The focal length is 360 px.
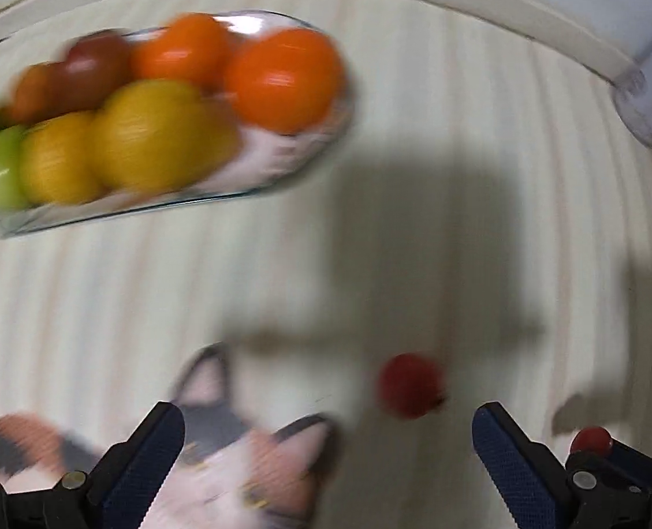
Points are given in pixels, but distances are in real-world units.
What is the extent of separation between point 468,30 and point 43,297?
0.385m

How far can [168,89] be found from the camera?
141mm

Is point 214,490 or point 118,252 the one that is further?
point 118,252

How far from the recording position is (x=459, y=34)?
0.798 ft

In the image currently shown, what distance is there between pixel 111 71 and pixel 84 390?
185 mm

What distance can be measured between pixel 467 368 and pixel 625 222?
19.2 cm

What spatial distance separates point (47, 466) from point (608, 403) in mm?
374

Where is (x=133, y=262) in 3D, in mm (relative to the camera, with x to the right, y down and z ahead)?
(-109, -4, 180)

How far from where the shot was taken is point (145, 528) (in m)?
0.140

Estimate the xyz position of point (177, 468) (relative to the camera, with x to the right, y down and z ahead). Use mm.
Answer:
(-80, 105, 152)

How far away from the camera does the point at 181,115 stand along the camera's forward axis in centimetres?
14.1

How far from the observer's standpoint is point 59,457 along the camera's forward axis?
0.146 meters

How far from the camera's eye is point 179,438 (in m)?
0.090

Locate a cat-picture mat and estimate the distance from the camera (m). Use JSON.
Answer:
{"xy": [238, 486], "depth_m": 0.152}

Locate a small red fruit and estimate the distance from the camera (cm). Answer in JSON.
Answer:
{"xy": [411, 385], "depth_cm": 15.2}

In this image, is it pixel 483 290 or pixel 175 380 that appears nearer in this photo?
pixel 175 380

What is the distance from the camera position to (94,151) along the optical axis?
0.143 meters

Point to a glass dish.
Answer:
(265, 185)

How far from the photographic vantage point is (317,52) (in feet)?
0.506
